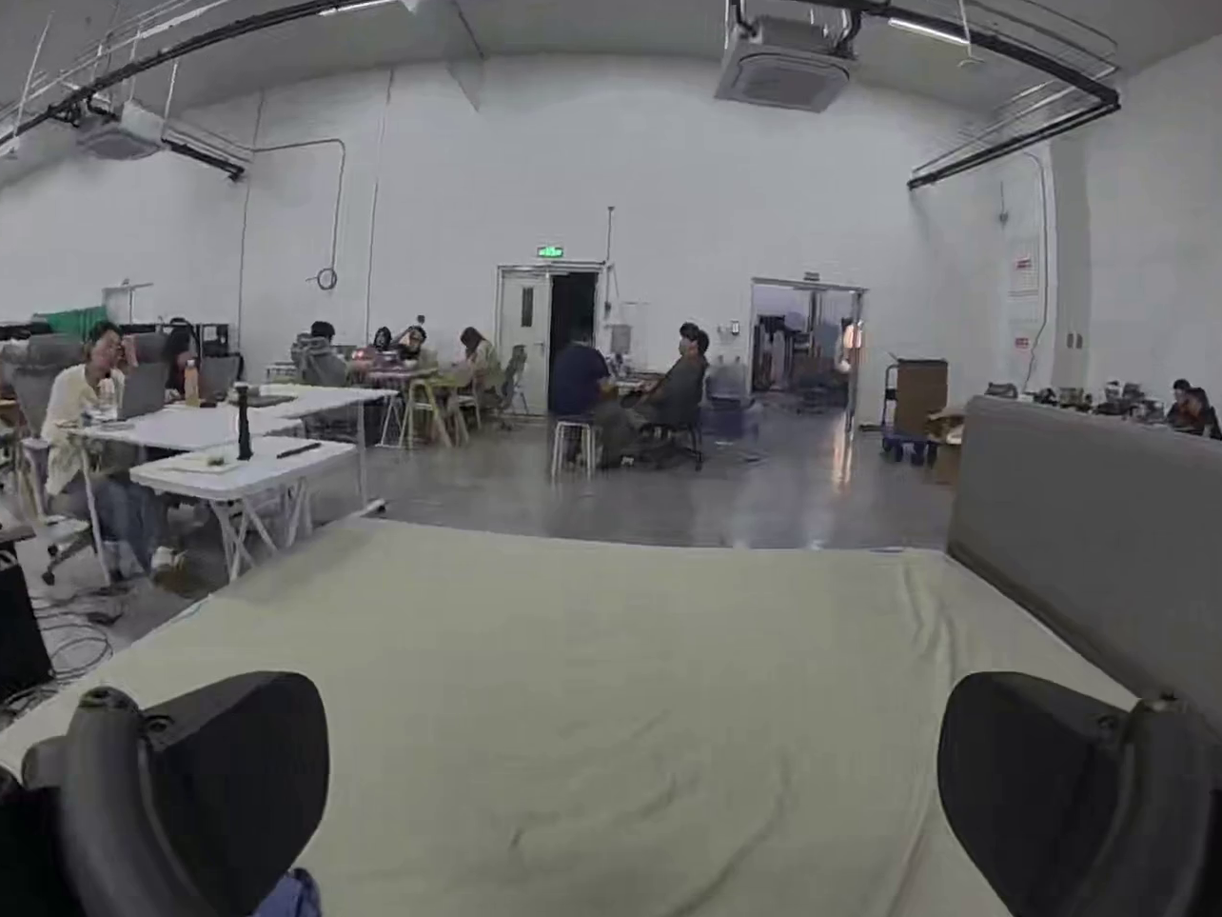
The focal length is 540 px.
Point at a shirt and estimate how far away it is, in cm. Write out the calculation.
Position in the image: (579, 370)
Edges: (578, 343), (578, 413)
Size in the image = 413 - 343 = 70 px
Actual size: about 55.4 cm
Depth = focal length * actual size / size in the image = 540 * 55.4 / 70 = 427.4 cm
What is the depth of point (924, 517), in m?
3.646
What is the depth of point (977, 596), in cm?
118.5
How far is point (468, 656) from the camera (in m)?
0.940
